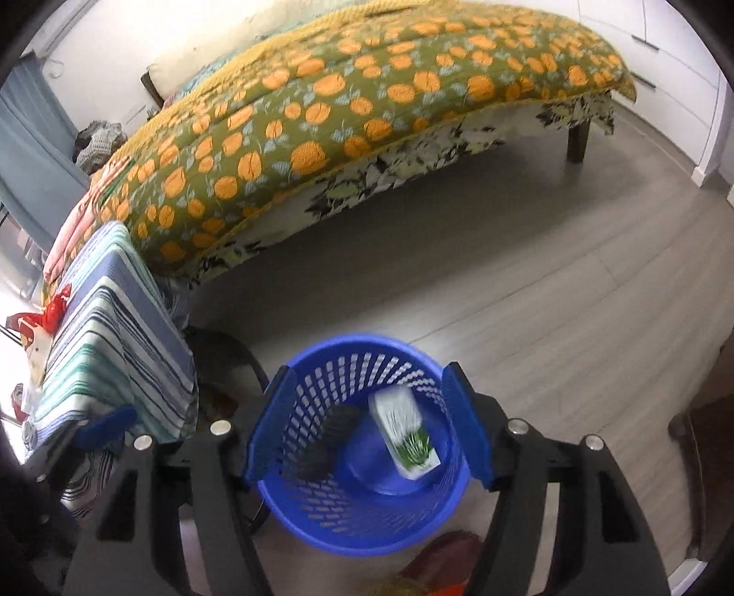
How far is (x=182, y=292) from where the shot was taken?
53.4cm

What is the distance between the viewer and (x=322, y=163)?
368 millimetres

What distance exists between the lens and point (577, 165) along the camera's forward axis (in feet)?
2.096

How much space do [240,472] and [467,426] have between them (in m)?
0.070

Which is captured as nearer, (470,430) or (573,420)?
(470,430)

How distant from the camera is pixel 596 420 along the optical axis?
37.0 centimetres

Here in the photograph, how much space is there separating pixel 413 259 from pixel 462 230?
0.476 feet

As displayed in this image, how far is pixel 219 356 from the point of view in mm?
680

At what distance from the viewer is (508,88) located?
1.048 feet

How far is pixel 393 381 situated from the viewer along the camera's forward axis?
422mm

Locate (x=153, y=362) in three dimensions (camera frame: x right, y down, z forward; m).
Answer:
(-0.257, 0.070, 0.263)

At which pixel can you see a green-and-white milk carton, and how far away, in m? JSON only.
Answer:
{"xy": [406, 433], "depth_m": 0.413}

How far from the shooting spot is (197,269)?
56.0 cm

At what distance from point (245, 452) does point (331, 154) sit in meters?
0.389

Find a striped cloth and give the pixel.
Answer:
(115, 339)

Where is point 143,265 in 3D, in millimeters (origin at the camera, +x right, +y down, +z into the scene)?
(-317, -55, 306)

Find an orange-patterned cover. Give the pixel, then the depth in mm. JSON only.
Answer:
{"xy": [367, 106], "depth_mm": 332}

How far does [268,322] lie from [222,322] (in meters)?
0.175

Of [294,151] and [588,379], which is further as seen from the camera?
[588,379]

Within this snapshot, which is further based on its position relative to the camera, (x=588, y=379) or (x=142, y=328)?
(x=588, y=379)
